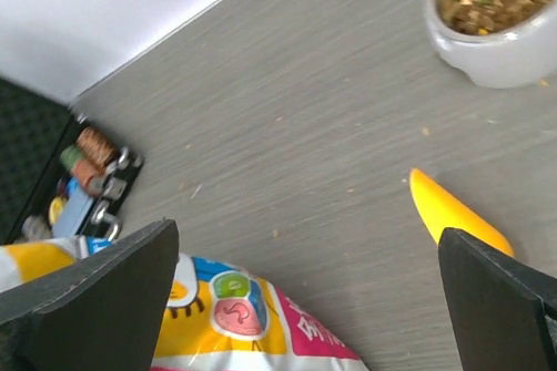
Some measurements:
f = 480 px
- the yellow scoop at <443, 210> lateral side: right
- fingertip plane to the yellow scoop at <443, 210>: 13.1cm
